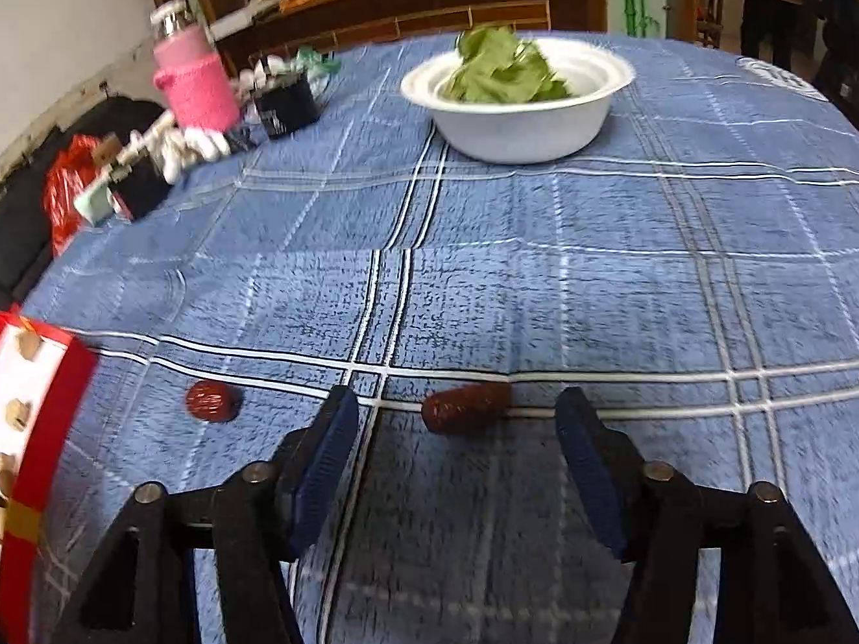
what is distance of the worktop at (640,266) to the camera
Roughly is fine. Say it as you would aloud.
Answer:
seven inches
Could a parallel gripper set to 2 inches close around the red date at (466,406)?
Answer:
yes
